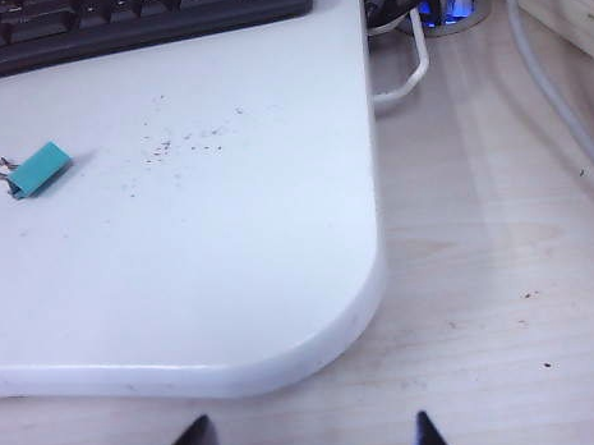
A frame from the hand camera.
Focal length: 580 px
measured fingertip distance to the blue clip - 21.8 cm.
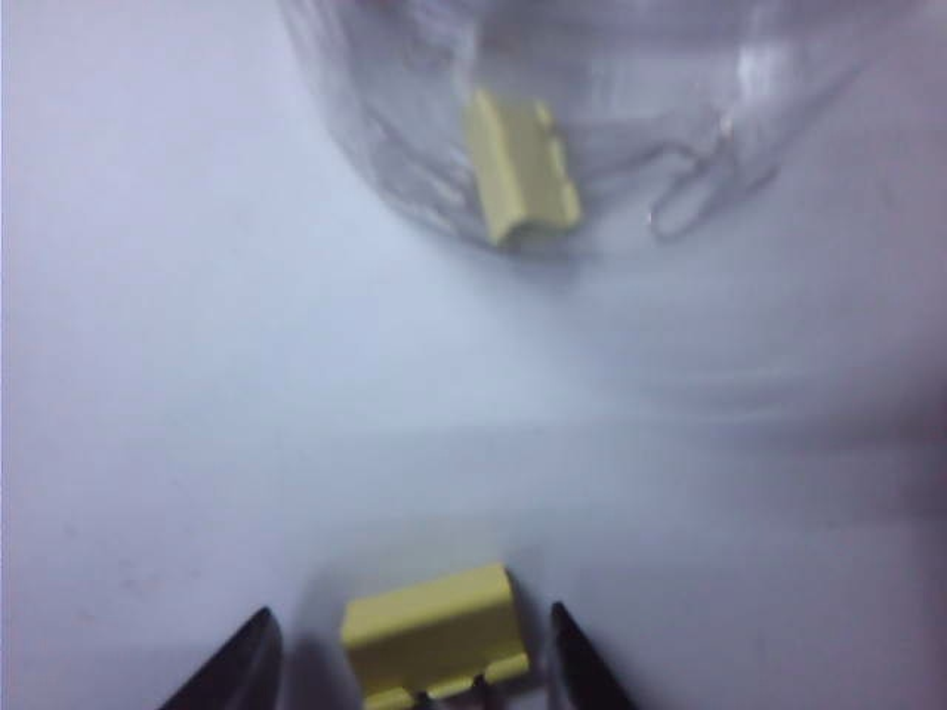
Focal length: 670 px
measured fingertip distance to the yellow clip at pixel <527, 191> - 7.0 cm.
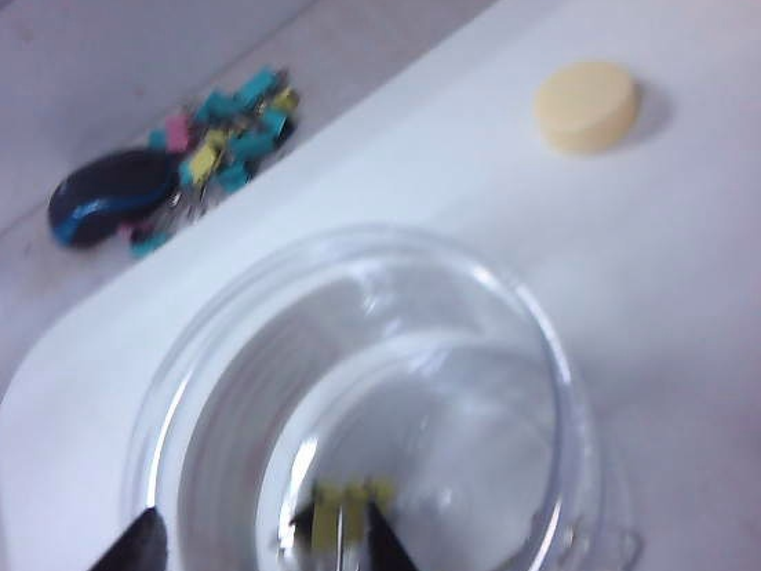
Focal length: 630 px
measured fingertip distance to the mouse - 35.6 cm.
